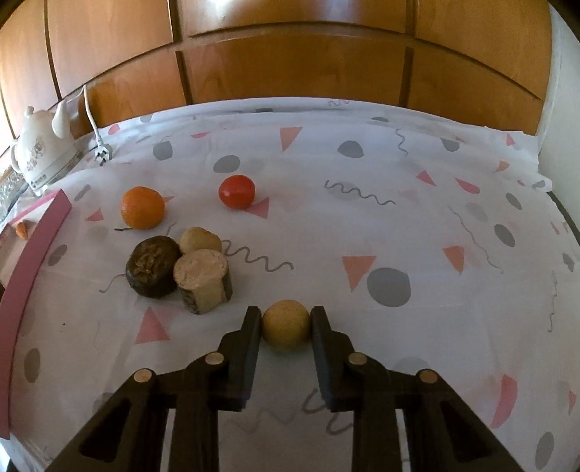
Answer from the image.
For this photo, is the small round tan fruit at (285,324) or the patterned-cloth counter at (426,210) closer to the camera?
the small round tan fruit

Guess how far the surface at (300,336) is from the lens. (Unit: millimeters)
Around 106 millimeters.

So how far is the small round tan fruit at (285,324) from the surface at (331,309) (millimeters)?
roughly 37 millimeters

